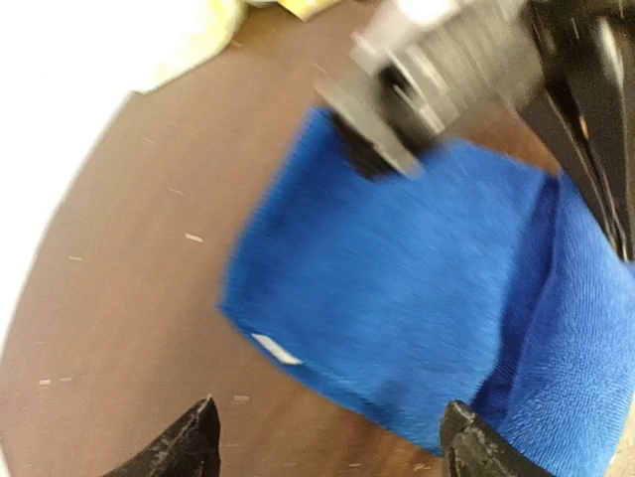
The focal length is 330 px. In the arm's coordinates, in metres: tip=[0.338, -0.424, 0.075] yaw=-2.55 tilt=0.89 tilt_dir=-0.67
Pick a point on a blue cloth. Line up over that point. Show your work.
Blue cloth: pixel (468, 282)
Spot straight below the gripper: (370, 410)
Offset right in the picture ≈ 0.048 m
Offset up in the picture ≈ 0.053 m
Picture right, in the arm's axes = (cos(yaw), sin(yaw)) = (cos(-2.55), sin(-2.55)) = (-0.830, -0.558)
Picture up, in the arm's axes = (-sin(yaw), cos(yaw)) = (0.558, -0.830)
Move = offset right * picture right + offset up * picture up = 0.048 * (-0.830, -0.558) + 0.053 * (0.558, -0.830) = (-0.010, -0.071) m
Goal = tip + move = (0.338, -0.424) + (-0.010, -0.071) = (0.328, -0.495) m
Length of the move = sqrt((-0.010)^2 + (-0.071)^2) = 0.072 m
Lined up before the move (within 0.02 m)? 0.072 >= 0.02, so no
